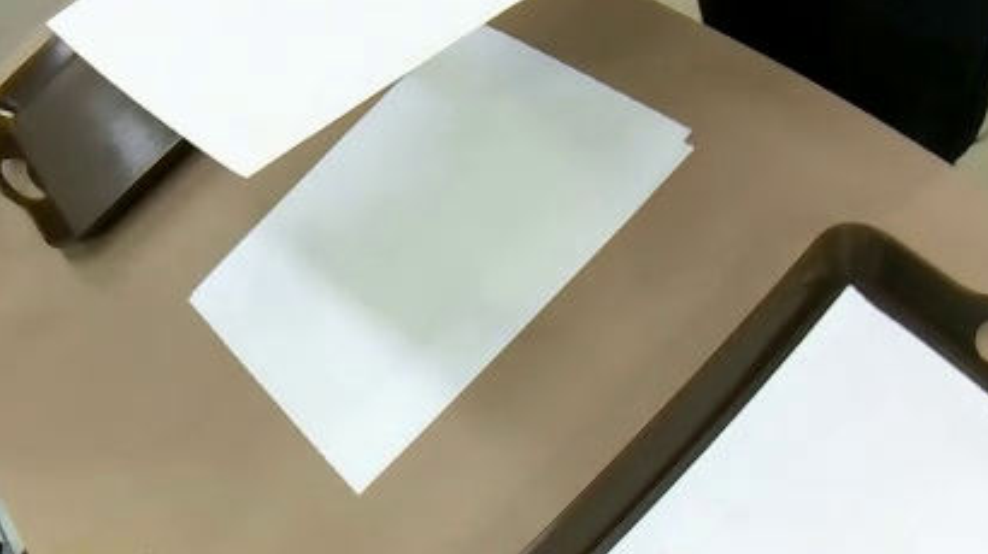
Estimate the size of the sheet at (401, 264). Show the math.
Actual size: about 29.9 cm
Opposite edges: (273, 396), (584, 77)
Size in pixels = sqrt((584 - 273)^2 + (396 - 77)^2) = 446 px
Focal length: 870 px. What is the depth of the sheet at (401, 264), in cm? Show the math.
Depth = focal length * actual size / size in pixels = 870 * 29.9 / 446 = 58.3 cm
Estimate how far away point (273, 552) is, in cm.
50.1
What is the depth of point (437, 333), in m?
0.526
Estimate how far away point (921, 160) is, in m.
0.456
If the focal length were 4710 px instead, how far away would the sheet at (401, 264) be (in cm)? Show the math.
Depth = focal length * actual size / size in pixels = 4710 * 29.9 / 446 = 315.8 cm
